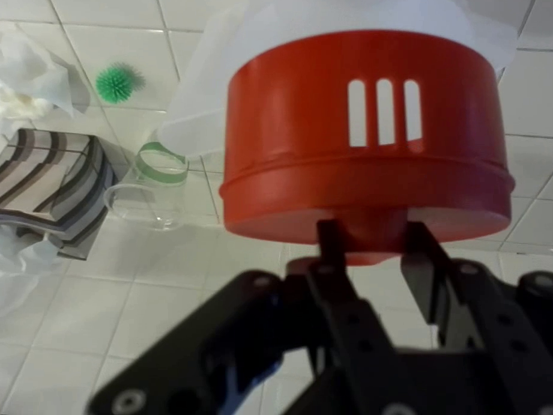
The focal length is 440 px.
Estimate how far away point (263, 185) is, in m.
0.148
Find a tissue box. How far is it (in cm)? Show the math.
Pixel: (40, 190)
Opposite edges: (27, 227), (66, 133)
Span in the image = √((66 - 27)² + (227 - 133)²) = 102 px
Actual span ≈ 13.4 cm
Depth = focal length × actual span / span in the image = 440 × 13.4 / 102 = 57.8 cm
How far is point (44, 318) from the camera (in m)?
0.653
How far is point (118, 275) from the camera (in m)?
0.686
